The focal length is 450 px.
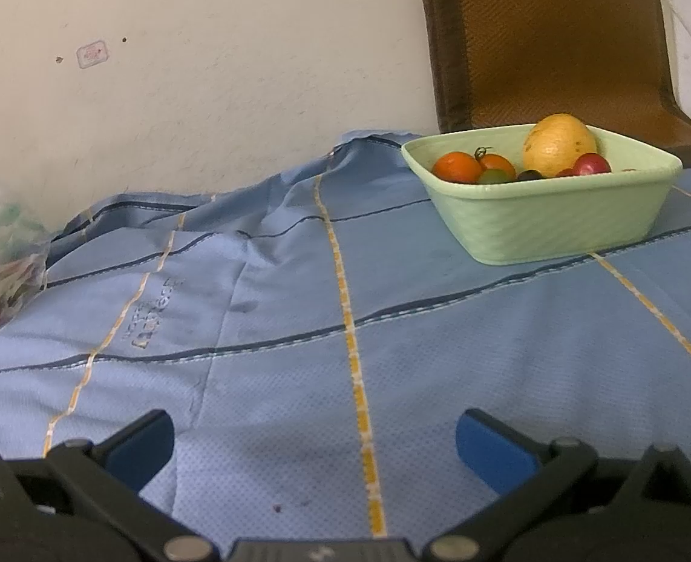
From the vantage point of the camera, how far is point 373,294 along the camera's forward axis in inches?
9.76

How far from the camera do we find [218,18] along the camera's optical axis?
380mm

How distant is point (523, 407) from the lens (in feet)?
0.515

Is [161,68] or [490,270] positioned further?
[161,68]

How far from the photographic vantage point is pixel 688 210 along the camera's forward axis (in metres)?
0.273

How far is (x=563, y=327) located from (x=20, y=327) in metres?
0.389

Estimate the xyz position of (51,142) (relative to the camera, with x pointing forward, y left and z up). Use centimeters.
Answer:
(39.9, 31.6, 15.7)

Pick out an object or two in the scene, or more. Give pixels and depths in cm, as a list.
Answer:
- blue striped cloth (285,317): 24.5 cm

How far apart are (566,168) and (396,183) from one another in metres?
0.179

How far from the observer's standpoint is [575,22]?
40.6 centimetres

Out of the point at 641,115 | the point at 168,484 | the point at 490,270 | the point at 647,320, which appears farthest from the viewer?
the point at 641,115

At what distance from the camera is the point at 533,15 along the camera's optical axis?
397mm

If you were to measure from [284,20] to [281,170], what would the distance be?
16.1 cm

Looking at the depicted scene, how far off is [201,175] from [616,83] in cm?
51.1

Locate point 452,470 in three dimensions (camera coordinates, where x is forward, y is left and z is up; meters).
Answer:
(0.140, -0.037, -0.063)

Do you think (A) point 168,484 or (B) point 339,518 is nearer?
(B) point 339,518

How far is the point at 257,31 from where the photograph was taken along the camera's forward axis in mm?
394

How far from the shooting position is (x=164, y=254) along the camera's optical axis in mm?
371
